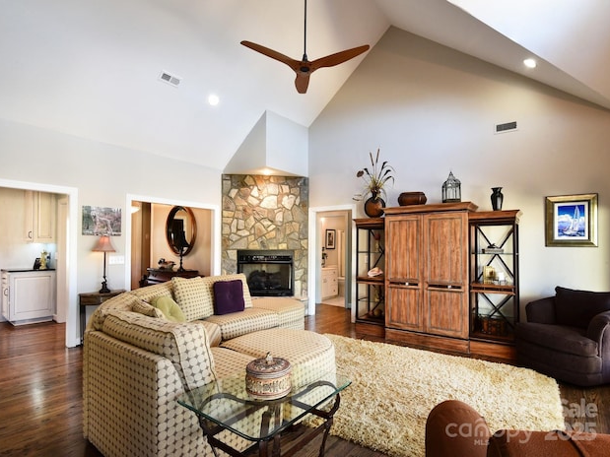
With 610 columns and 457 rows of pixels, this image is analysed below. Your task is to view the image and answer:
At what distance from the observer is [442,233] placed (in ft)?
14.6

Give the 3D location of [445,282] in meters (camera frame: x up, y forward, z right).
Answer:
(-0.72, 4.42, 1.88)

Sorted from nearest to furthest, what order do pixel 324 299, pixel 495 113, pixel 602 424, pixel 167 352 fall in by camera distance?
pixel 167 352, pixel 602 424, pixel 495 113, pixel 324 299

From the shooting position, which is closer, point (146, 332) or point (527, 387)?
point (146, 332)

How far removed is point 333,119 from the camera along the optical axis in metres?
6.40

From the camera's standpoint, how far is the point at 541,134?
4.36m

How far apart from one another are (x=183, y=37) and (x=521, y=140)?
462 cm

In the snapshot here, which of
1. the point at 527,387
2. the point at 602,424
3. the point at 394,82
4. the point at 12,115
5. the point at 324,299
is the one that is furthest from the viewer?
the point at 324,299

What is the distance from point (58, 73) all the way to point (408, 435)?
16.4 ft

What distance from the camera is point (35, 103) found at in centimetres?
390

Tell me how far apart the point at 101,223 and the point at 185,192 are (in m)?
1.46

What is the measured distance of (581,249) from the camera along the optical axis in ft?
13.3

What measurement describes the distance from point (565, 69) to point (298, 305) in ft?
13.5

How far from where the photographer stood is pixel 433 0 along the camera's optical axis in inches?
144

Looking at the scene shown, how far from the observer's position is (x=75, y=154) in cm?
444

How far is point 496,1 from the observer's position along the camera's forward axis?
10.1 ft

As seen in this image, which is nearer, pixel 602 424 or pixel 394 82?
pixel 602 424

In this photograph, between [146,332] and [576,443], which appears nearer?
[576,443]

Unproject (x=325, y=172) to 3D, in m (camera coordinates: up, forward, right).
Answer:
(1.09, 6.47, 0.41)

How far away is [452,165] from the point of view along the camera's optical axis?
506cm

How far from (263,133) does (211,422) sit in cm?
489

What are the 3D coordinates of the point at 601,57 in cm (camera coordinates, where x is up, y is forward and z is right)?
(162, 314, 281)

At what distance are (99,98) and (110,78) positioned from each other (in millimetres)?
342
